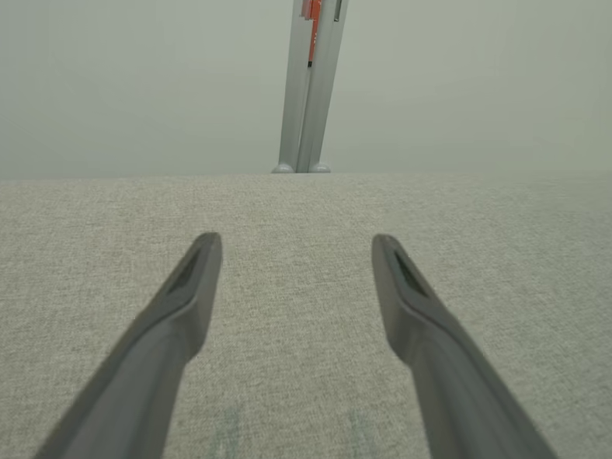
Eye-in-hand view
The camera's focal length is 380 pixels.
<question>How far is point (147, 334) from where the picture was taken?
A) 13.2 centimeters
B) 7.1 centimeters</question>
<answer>B)</answer>
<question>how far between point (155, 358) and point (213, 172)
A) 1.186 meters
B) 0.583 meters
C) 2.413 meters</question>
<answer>B)</answer>
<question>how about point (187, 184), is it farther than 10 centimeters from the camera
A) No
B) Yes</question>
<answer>B)</answer>
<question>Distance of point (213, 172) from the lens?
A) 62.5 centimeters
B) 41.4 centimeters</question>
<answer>A)</answer>
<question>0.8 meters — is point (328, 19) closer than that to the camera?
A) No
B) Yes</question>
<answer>B)</answer>
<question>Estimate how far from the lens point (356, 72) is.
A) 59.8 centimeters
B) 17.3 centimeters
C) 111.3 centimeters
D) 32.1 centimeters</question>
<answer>A)</answer>
